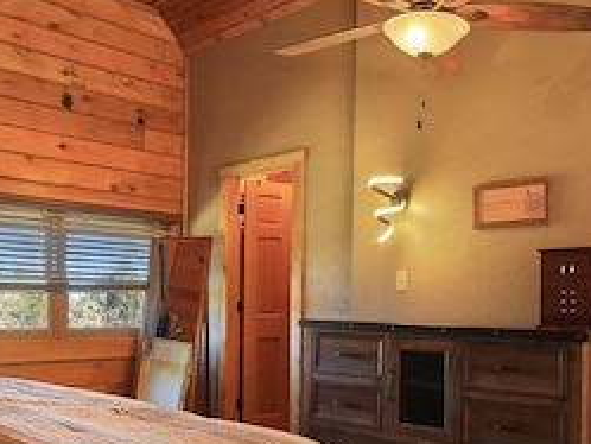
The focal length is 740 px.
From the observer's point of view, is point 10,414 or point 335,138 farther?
point 335,138

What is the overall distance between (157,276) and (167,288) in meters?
0.14

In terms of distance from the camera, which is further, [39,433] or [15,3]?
[15,3]

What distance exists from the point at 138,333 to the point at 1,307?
0.97 meters

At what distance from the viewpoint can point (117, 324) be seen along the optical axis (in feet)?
16.7

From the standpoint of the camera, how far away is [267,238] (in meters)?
5.52

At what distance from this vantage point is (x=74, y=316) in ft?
16.0

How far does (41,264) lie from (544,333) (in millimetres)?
3165

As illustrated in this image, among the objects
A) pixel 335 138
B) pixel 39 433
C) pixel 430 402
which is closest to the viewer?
pixel 39 433

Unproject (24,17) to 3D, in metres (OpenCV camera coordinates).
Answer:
(-1.67, -1.24, 4.78)

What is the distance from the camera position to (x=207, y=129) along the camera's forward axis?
5.41 meters

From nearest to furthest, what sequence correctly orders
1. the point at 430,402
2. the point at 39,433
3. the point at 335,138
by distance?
the point at 39,433
the point at 430,402
the point at 335,138

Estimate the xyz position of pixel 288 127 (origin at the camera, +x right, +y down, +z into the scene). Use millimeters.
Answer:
(-40, -593, 4844)

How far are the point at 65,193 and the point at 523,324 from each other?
9.88ft

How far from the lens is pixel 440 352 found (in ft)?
10.8

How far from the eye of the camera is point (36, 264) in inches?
185

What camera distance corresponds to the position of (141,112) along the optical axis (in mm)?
5337

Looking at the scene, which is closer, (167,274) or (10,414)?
(10,414)

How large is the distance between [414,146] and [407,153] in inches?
2.2

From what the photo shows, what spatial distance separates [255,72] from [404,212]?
5.39ft

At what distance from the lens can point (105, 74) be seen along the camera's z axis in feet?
16.9

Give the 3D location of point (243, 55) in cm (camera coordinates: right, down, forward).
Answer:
(-35, -111, 518)

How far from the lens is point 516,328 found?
10.5ft
